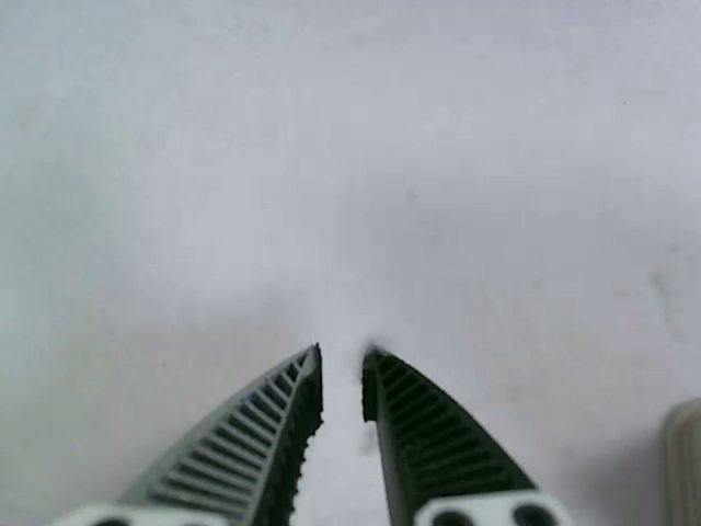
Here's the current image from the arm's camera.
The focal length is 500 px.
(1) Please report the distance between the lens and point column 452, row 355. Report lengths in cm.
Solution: 16.6 cm
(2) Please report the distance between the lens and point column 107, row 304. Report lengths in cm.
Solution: 16.6 cm
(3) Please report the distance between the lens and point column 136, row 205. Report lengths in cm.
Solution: 17.7 cm
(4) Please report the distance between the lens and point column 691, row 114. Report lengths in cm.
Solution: 19.8 cm
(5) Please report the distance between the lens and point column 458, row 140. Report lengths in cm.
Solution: 19.0 cm
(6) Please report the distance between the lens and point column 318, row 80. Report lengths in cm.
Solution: 19.5 cm
